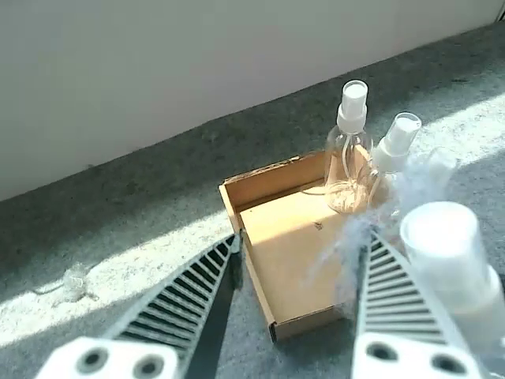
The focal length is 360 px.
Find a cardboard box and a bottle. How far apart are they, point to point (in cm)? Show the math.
Cardboard box: at (274, 201), depth ≈ 38.8 cm
Bottle: at (348, 142), depth ≈ 30.4 cm
Difference in the image plane ≈ 7.9 cm
Depth difference = 38.8 − 30.4 = 8.4 cm
Distance = √(difference in the image plane² + depth difference²) = √(7.9² + 8.4²) = 11.5 cm
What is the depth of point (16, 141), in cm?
40.4
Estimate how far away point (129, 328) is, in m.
0.09
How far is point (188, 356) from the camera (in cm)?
8.2
